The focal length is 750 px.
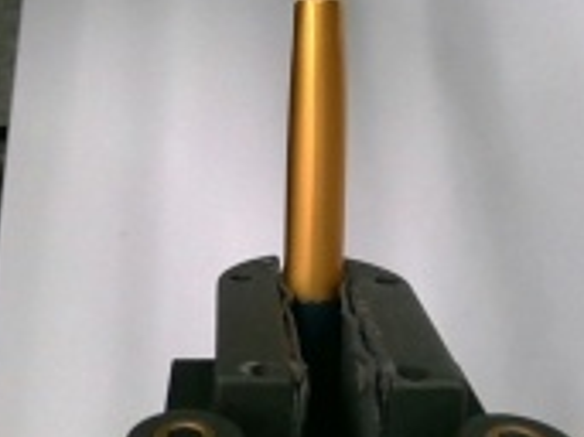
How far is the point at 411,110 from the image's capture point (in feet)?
0.87

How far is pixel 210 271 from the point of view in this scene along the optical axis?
0.24m

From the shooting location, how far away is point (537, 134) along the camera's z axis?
0.844 feet

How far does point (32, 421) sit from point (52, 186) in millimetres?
85

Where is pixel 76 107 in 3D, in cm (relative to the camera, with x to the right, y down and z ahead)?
(-8.2, -4.2, 27.7)

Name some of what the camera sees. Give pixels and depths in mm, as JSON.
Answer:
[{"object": "makeup brush", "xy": [315, 110], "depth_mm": 93}]

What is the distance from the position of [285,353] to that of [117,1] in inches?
9.96

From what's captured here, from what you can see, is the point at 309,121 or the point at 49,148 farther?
the point at 49,148

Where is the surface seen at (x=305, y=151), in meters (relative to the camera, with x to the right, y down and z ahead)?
(0.001, -0.008, 0.093)

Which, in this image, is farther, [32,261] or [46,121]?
[46,121]

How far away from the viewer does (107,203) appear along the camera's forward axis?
25.6 centimetres

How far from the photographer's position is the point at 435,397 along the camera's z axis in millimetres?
73

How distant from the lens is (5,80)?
1.07 meters

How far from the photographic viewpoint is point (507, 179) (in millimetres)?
250

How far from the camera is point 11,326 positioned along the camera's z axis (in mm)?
237

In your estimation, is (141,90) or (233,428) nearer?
(233,428)

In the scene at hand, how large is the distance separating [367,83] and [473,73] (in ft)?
0.12

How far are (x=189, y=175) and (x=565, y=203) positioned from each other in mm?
124
